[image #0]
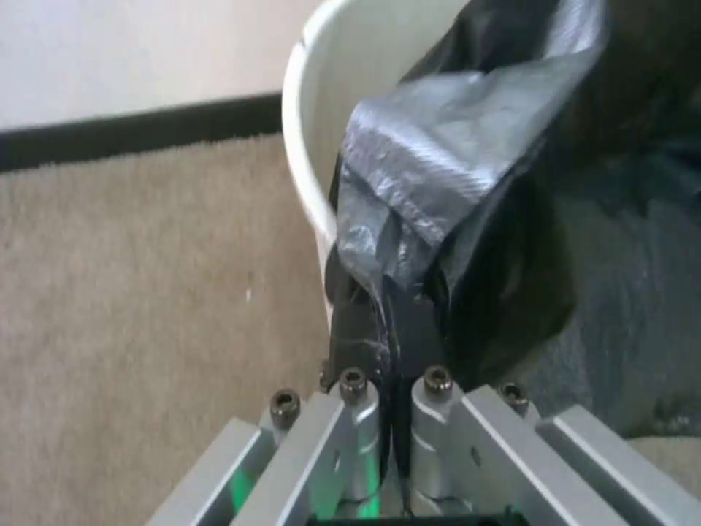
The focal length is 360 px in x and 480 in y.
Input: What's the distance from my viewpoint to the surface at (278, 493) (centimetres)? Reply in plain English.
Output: The surface at (278, 493) lies at roughly 6.8 cm from the camera.
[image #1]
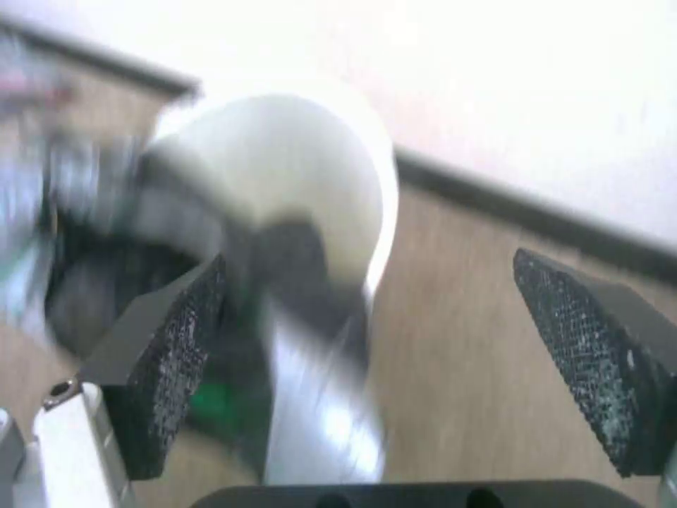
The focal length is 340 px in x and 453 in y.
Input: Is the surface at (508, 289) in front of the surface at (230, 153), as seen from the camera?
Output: no
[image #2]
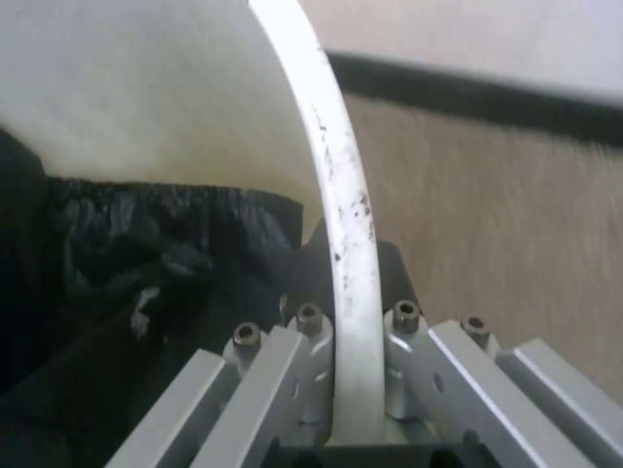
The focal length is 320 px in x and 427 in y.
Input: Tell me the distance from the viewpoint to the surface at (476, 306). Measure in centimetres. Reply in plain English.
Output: The estimated depth of the surface at (476, 306) from the camera is 34.4 cm.
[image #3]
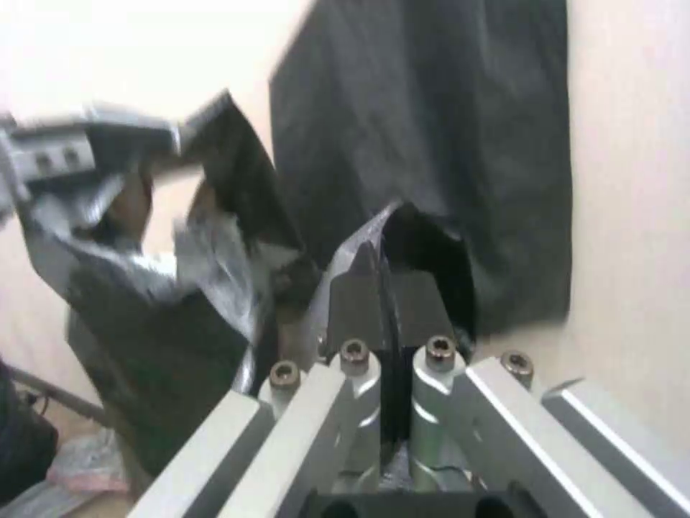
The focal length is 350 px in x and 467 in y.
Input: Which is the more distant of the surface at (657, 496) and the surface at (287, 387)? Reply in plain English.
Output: Seen from the camera, of the surface at (657, 496) and the surface at (287, 387) the further one is the surface at (287, 387).
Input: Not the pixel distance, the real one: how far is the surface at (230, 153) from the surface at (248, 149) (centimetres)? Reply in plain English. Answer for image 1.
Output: The distance from the surface at (230, 153) to the surface at (248, 149) is 2.2 cm.
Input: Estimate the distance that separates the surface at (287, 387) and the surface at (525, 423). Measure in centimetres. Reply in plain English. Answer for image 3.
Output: The direct distance between the surface at (287, 387) and the surface at (525, 423) works out to 5.1 cm.
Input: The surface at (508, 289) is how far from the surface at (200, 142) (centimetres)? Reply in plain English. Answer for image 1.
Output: The surface at (200, 142) and the surface at (508, 289) sit about 46.5 cm from each other.
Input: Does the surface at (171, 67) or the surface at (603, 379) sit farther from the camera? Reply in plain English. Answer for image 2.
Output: Of the pair the surface at (171, 67) and the surface at (603, 379), the one farther out is the surface at (603, 379).
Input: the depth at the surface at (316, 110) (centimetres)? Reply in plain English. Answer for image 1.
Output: Relative to the camera, the surface at (316, 110) sits at a depth of 37.9 cm.
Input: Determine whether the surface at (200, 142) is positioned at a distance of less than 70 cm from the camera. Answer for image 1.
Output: yes
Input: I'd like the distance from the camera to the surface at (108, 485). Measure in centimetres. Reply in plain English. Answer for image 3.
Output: Measured from the camera, the surface at (108, 485) is 63.0 cm away.
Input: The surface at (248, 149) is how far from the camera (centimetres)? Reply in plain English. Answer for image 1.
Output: The surface at (248, 149) appears at a camera distance of 40.9 cm.
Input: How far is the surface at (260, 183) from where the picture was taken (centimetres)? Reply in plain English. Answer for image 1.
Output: Measured from the camera, the surface at (260, 183) is 43.3 cm away.
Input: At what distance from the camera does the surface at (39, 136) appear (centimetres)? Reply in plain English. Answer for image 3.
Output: The image puts the surface at (39, 136) at a depth of 13.5 cm.
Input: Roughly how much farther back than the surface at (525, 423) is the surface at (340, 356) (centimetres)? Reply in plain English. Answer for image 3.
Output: The front-to-back separation from the surface at (525, 423) back to the surface at (340, 356) is 2.6 cm.
